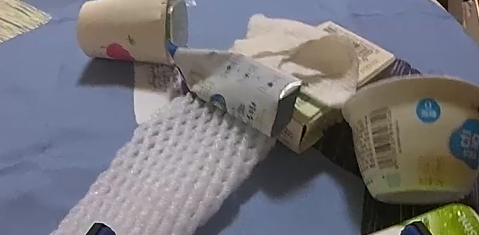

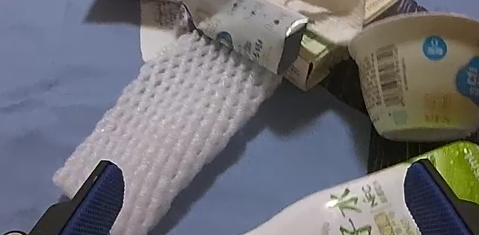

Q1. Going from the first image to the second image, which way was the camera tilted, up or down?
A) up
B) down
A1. B) down

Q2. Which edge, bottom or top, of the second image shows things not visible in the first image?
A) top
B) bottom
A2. B) bottom

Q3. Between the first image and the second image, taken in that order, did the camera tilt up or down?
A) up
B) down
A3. B) down

